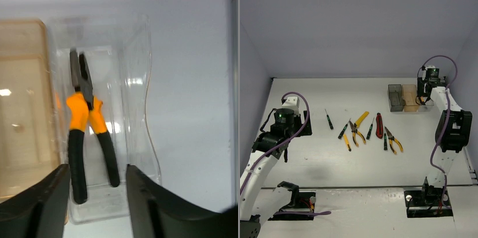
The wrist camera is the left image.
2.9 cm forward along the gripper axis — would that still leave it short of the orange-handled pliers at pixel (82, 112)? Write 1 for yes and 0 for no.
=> 1
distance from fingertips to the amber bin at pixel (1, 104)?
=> about 13.3 cm
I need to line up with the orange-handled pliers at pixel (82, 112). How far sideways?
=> 1.2 cm to the left
